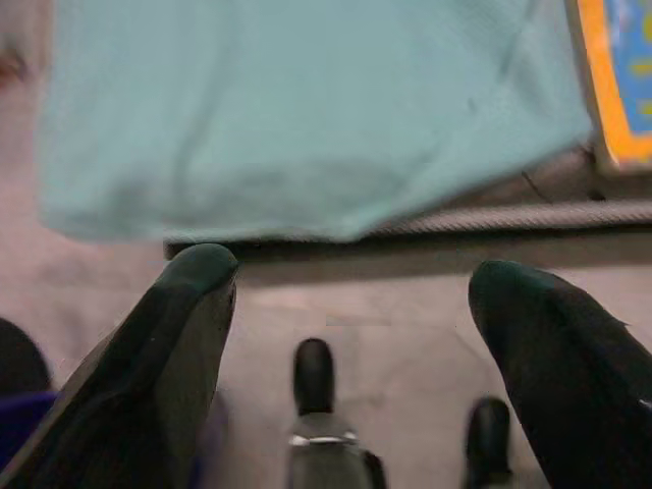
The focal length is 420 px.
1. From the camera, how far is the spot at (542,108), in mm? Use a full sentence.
In camera coordinates, the spot at (542,108) has a depth of 249 millimeters.
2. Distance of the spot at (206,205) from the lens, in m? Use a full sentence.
The camera sees the spot at (206,205) at a depth of 0.267 meters.
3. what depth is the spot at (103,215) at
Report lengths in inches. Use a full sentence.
In camera coordinates, the spot at (103,215) has a depth of 10.6 inches.
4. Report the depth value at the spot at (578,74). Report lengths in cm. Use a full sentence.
The spot at (578,74) appears at a camera distance of 24.9 centimeters.
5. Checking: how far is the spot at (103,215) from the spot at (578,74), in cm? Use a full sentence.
The actual distance between the spot at (103,215) and the spot at (578,74) is close to 31.0 centimeters.
